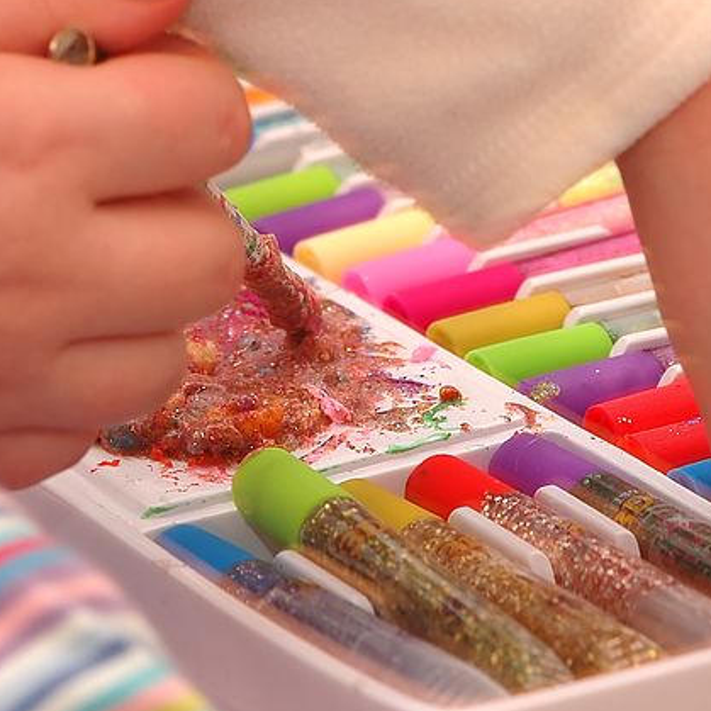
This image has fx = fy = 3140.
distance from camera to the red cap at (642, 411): 68.8 centimetres
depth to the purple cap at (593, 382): 70.8 centimetres
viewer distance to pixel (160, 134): 54.8 centimetres
